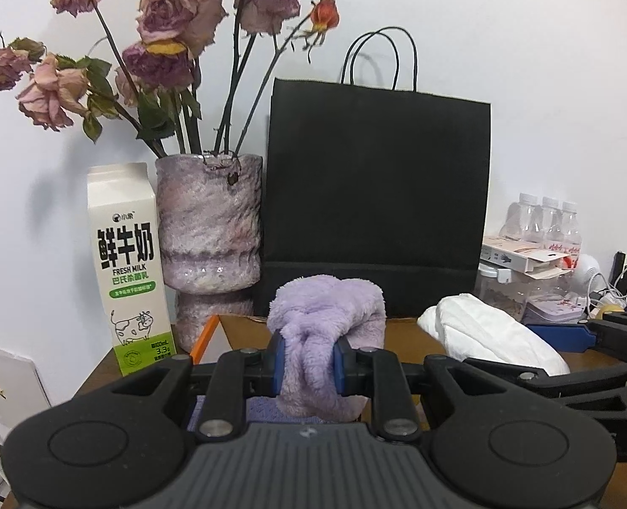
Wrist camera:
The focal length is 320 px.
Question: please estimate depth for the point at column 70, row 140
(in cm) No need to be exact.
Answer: ~37 centimeters

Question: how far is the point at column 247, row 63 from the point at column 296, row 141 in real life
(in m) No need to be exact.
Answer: ~0.18 meters

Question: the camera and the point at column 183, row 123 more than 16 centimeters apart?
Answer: yes

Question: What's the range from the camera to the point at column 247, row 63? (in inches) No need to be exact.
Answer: ~15 inches

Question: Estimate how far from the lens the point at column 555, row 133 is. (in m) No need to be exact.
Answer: ~0.42 meters

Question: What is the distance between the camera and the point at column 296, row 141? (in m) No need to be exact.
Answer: ~0.31 meters

